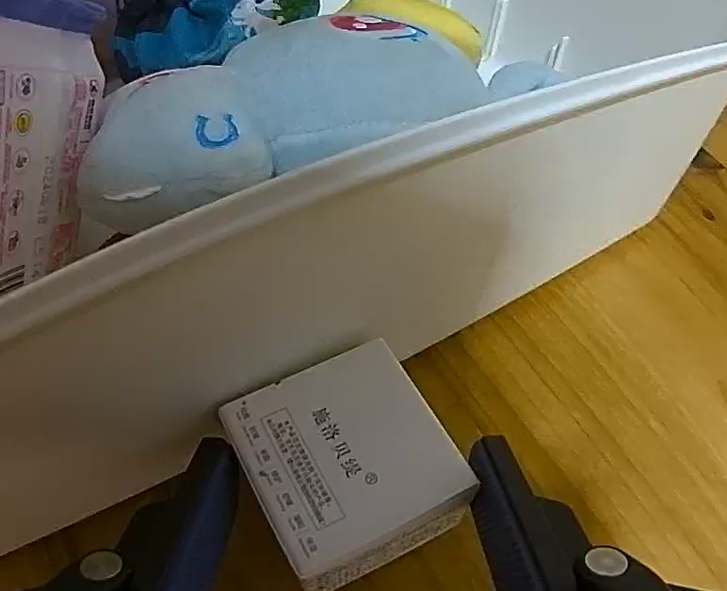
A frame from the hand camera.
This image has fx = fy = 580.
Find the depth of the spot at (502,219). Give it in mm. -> ~124 mm.
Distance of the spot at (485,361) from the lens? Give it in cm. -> ~16.4 cm.
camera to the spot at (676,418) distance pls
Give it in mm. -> ~153 mm.
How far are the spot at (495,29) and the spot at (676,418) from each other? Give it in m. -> ~0.183 m.
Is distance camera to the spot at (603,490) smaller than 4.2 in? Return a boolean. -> False
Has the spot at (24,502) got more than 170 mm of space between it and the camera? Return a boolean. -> False
